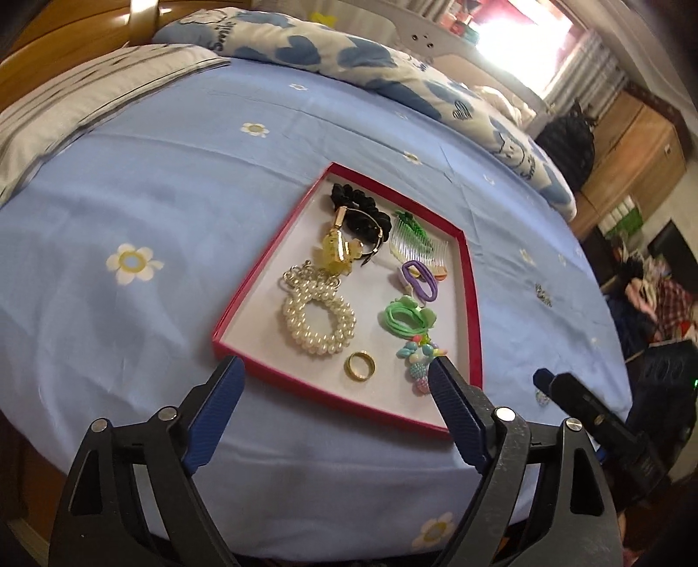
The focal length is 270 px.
Q: Depth estimate for the soft blue bedsheet at [152, 196], please. Tell me briefly.
A: Somewhere near 8.7 inches.
Q: What's the depth of the spot at pixel [159, 220] in this frame? Tell me briefly.
A: 8.3 inches or so.
Q: How far away does the black scrunchie at [371, 213] sit from the point where this was shot? Tell me briefly.
A: Roughly 12.5 inches from the viewpoint.
Q: i need the depth for the spot at pixel [415, 227]
Answer in a sentence.
A: I'd say 13.7 inches.
Q: The spot at pixel [503, 243] further away than the spot at pixel [254, 452]?
A: yes
Q: Could you figure out which of the spot at pixel [267, 271] and the spot at pixel [478, 81] is farther away? Answer in a sentence.
A: The spot at pixel [478, 81] is farther.
Q: Need depth of the spot at pixel [334, 509] from the camera. Tell me briefly.
A: Maybe 5.4 inches.
